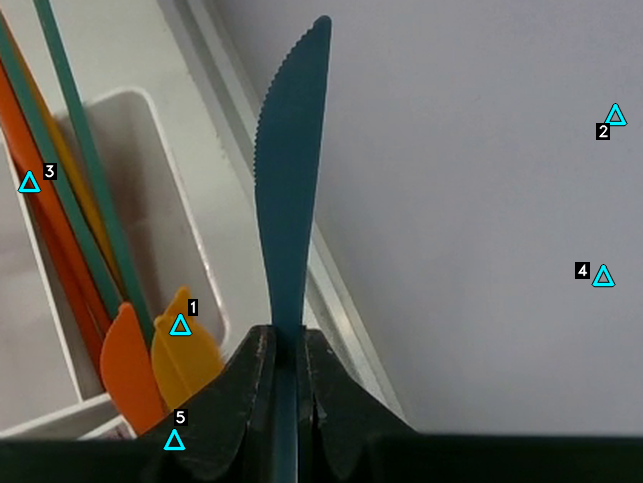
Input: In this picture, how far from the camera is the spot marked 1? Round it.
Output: 6 inches
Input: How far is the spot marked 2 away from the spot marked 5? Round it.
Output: 7 inches
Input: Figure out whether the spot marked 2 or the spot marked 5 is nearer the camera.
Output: the spot marked 5
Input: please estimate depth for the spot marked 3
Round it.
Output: 8 inches
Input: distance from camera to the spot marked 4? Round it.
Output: 9 inches
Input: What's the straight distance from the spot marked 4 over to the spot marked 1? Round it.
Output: 6 inches
